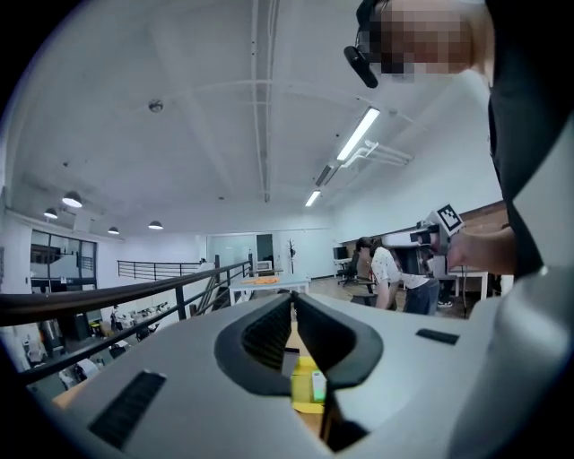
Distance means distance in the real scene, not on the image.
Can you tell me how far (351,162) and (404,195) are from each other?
151.1cm

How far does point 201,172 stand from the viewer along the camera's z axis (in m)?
3.355

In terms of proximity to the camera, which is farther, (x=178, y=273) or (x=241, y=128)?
(x=178, y=273)

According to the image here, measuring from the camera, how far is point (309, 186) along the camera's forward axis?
15.263 feet

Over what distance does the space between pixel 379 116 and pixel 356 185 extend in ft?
8.424

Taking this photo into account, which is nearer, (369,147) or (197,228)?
(369,147)

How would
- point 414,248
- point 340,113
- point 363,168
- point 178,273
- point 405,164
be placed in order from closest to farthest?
point 414,248, point 340,113, point 405,164, point 363,168, point 178,273

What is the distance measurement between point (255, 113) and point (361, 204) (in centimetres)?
387.7

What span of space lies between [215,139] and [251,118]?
961 millimetres

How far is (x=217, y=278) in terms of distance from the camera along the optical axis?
4726mm

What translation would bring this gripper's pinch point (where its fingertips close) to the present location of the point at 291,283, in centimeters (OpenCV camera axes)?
(2.6, 77.8, 181.4)

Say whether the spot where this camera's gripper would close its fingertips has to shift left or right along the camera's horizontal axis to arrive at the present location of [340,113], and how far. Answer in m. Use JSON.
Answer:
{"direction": "right", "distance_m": 0.905}

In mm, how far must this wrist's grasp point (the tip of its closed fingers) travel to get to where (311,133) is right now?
3103

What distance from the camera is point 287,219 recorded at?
5.710 m

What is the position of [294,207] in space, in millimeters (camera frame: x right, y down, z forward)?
(218, -900, 5833)

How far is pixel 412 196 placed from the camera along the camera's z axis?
2.299m

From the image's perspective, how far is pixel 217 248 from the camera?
5837mm

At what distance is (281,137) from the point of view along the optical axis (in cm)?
253.0

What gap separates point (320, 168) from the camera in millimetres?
3623

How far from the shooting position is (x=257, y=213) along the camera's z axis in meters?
5.580

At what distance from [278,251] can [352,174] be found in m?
3.950

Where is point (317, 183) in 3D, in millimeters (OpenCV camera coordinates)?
(720, -1181, 3413)

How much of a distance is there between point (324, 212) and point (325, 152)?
3.256 metres

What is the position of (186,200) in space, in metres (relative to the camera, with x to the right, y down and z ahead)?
(-4.249, -1.142, 4.697)

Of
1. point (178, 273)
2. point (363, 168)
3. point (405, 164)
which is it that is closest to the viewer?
point (405, 164)

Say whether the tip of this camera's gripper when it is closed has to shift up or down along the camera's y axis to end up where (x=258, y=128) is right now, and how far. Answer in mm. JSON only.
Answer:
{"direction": "up", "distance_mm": 2000}

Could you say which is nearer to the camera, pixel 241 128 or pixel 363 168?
pixel 241 128
